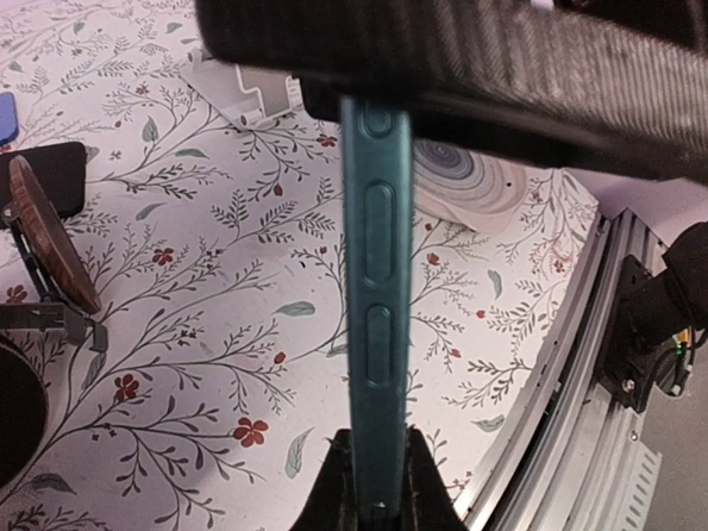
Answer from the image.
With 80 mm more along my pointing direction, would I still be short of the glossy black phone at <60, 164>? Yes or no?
Yes.

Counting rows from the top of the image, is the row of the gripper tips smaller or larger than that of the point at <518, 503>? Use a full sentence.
The row number is smaller for the gripper tips.

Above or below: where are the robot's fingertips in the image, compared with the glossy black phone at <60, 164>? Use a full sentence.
The robot's fingertips appear below the glossy black phone at <60, 164> in the image.

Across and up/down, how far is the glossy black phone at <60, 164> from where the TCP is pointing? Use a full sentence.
In the wrist camera view, aligning the jaws with the glossy black phone at <60, 164> takes a move of 234 mm left and 37 mm up.

